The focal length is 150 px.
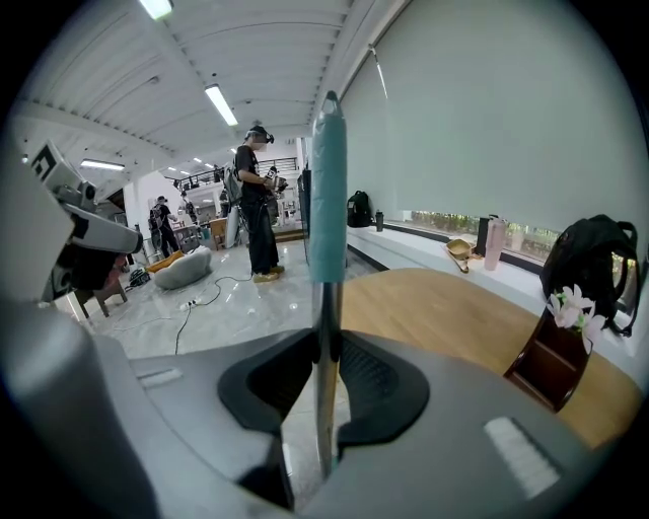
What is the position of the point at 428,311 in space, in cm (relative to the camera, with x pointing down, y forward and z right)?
(13.2, 31.6, 24.0)

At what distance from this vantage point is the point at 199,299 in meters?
1.261

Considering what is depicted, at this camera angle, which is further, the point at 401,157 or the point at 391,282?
the point at 401,157

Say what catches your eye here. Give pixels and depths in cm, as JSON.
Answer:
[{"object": "pole", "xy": [325, 304], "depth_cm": 8.8}]

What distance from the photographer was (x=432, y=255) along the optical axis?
2.747ft

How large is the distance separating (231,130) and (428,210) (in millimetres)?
4183

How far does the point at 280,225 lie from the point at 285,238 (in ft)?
2.621

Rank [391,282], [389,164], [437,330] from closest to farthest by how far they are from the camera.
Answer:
[437,330] < [391,282] < [389,164]

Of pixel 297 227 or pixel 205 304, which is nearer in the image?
pixel 205 304

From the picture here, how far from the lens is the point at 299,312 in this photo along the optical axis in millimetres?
1057

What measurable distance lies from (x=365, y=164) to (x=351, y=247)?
1153 mm

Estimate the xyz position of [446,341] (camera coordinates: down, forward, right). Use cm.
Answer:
(16.2, 22.7, 22.7)

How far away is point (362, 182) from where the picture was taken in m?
1.930

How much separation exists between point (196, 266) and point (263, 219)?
1183 mm

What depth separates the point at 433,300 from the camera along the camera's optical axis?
349 millimetres

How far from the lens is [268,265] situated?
1.599 metres

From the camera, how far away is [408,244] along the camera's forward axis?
1073mm

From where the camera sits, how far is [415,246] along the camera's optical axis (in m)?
1.012
